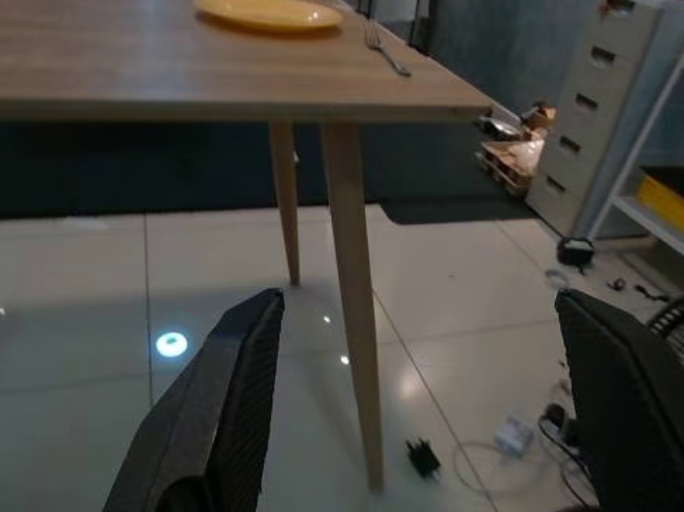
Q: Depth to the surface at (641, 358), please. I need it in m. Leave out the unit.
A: 0.082
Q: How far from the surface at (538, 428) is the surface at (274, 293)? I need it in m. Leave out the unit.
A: 1.105
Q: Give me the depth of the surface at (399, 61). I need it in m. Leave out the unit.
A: 0.679
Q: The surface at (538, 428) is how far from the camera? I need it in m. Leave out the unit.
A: 1.107
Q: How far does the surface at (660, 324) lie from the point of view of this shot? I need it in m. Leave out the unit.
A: 0.650
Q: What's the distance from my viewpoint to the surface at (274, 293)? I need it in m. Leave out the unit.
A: 0.128
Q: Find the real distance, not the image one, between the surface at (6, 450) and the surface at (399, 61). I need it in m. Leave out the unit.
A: 0.836
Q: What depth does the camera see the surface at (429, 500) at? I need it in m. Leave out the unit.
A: 0.950
